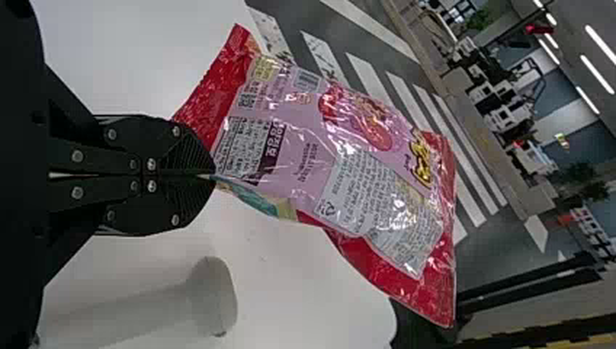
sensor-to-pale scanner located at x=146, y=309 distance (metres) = 0.3
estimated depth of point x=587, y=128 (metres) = 10.6
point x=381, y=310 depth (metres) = 0.5
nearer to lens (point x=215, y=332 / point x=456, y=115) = point x=215, y=332
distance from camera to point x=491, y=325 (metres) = 2.0
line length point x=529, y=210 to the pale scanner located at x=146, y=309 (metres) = 6.5
